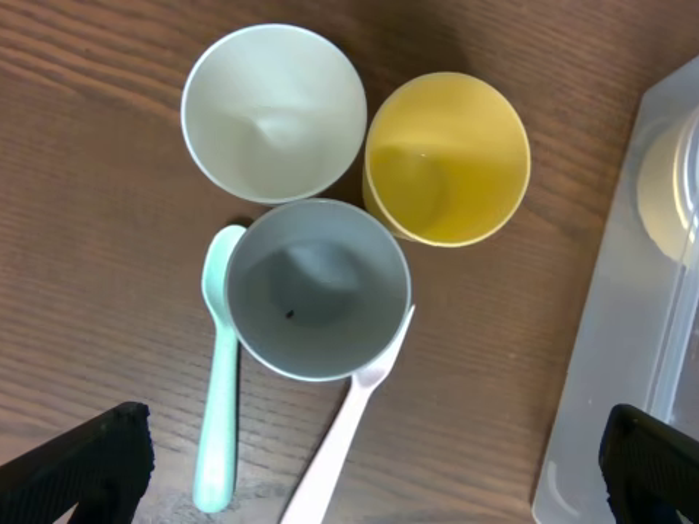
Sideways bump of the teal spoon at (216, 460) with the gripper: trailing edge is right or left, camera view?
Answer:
right
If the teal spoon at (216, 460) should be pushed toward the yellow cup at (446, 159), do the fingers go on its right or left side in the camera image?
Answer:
left
